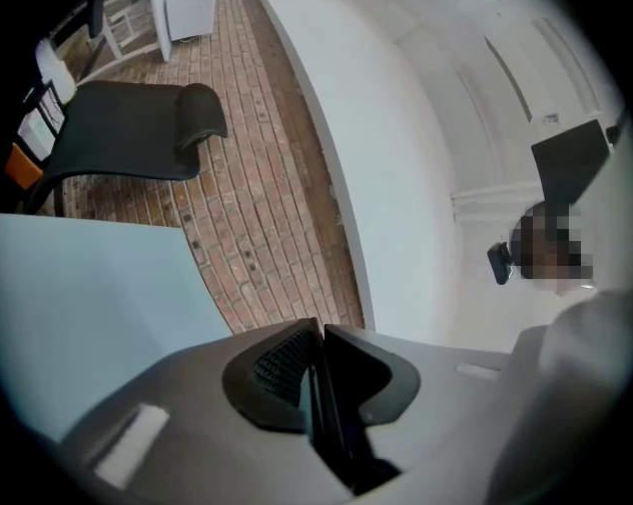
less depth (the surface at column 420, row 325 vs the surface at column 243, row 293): the surface at column 243, row 293
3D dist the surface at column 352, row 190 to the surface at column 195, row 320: 74 cm
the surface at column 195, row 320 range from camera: 36 cm
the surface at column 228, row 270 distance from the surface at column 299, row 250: 32 cm
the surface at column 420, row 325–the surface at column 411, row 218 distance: 88 cm
